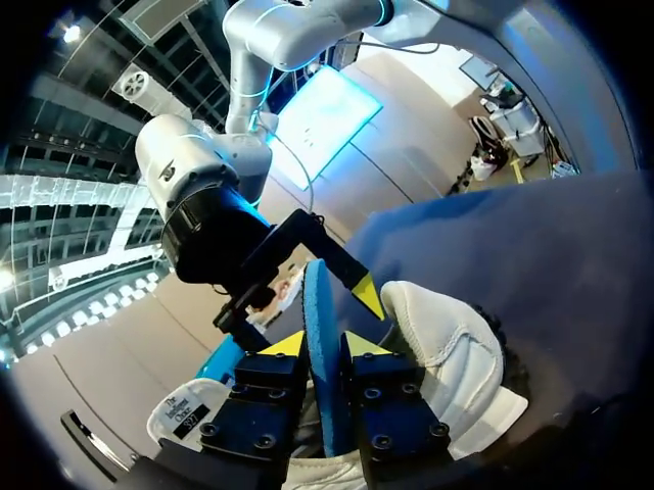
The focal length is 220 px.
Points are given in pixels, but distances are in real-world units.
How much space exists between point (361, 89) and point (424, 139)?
0.971 m

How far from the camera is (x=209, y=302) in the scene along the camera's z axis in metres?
2.311

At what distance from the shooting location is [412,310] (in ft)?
0.278

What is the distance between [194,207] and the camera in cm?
11.1

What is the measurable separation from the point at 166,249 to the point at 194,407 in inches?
4.41

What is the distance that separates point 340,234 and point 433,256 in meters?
1.825

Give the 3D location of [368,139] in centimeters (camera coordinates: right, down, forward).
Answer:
(42.4, -109.3, 190.8)

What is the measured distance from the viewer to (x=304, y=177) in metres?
1.817

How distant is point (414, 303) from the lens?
0.087m

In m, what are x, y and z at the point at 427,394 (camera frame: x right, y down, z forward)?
(0.044, 0.062, 0.070)

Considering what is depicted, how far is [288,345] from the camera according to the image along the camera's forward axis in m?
0.098

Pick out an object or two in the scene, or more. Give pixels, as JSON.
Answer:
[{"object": "blue-rimmed insole", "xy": [315, 307]}]

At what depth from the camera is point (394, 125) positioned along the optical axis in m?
1.916

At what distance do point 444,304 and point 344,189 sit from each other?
2.011 metres

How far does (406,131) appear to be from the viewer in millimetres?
1940

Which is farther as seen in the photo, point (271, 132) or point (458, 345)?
point (271, 132)

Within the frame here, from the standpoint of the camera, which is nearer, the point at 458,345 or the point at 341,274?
the point at 458,345

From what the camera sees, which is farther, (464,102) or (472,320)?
(464,102)
